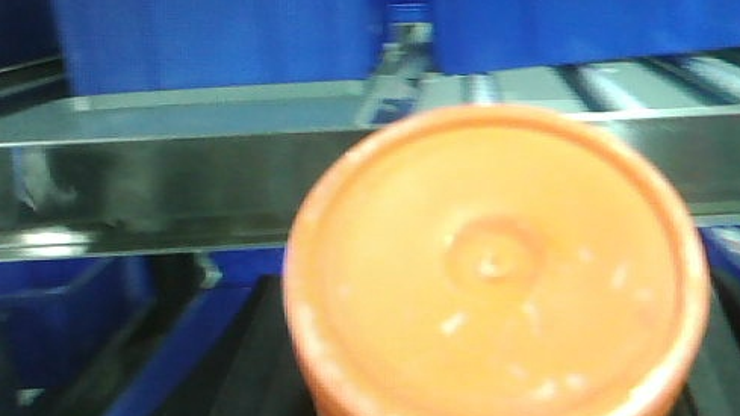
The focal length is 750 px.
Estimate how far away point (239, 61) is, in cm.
85.6
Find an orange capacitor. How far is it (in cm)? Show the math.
Location: (497, 280)
Opposite edges: (285, 306), (708, 306)
Size in pixels = 708 - 285 = 423 px
True size: about 4.7 cm
Depth = focal length * true size / size in pixels = 750 * 4.7 / 423 = 8.3 cm
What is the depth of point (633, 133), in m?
0.628
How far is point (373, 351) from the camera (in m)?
0.079
